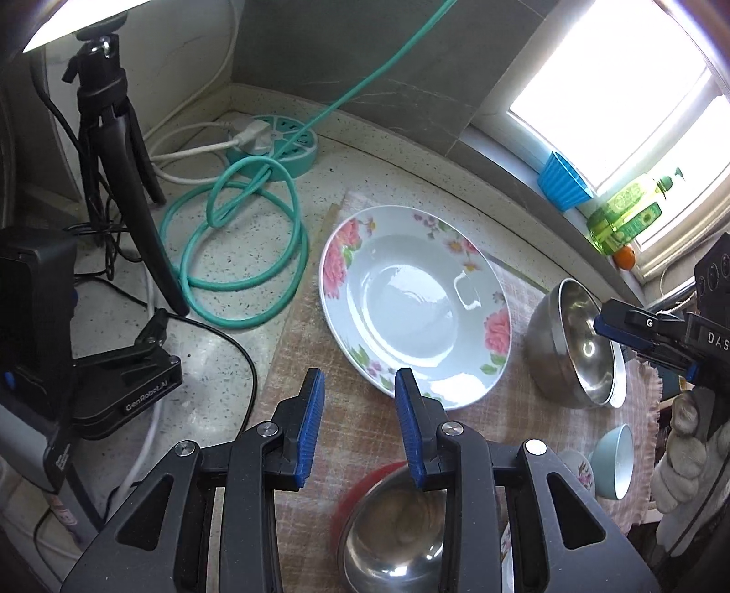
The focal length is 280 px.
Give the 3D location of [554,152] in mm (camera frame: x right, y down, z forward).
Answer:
(340, -264, 349)

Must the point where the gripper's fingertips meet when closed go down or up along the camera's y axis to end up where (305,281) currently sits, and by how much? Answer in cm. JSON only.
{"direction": "up", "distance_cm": 5.1}

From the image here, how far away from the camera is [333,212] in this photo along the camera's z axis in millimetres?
260

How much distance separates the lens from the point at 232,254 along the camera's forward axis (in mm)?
238

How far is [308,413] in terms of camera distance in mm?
89

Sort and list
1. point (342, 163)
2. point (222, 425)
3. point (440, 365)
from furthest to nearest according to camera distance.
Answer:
point (342, 163), point (440, 365), point (222, 425)

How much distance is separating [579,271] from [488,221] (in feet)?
0.86

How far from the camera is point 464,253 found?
25.9 cm

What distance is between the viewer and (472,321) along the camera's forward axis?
0.24 m

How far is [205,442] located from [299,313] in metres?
0.12

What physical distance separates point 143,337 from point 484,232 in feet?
1.45

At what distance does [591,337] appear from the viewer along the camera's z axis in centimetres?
25.6

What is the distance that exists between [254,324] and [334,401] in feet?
0.29

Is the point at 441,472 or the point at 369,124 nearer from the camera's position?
the point at 441,472

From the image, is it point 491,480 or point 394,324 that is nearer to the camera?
point 491,480

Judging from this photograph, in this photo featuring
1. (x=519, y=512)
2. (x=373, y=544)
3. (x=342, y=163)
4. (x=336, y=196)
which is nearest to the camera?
(x=519, y=512)

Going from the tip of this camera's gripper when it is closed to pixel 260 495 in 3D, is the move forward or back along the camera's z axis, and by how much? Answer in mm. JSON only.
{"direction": "back", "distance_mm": 79}

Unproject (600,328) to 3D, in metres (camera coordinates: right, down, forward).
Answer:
(0.187, 0.020, 0.158)

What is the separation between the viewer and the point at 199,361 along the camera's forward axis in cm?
19.0

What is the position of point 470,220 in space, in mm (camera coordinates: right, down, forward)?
(169, -127, 395)

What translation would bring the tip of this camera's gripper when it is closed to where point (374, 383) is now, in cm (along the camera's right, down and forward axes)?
(0.9, 1.3, 3.3)

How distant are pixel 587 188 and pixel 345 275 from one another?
501 millimetres

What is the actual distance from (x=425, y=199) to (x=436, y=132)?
0.10 meters

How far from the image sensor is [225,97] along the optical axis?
11.76 inches

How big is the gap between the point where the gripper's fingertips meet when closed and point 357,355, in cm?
4.3

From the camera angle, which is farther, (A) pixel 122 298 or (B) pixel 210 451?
(A) pixel 122 298

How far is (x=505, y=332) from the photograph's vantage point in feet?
0.75
